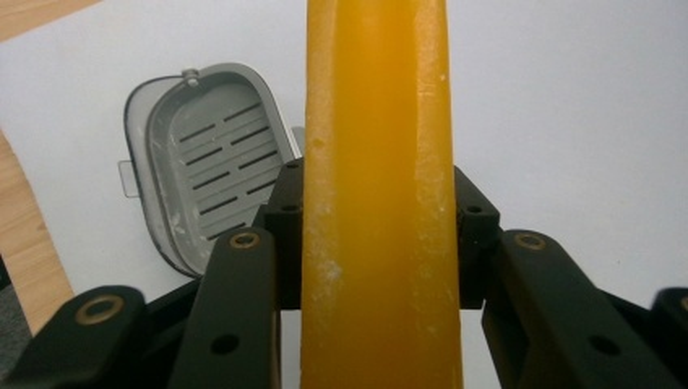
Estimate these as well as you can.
Range to the grey soap dish? Use inches. Reply in plain English.
The camera sees the grey soap dish at a depth of 8.4 inches.
Give me the depth of point (430, 354). Use inches. Reply in plain English.
From the viewpoint of this photo, point (430, 354) is 2.6 inches away.
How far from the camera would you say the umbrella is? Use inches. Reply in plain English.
I can't see the umbrella here.
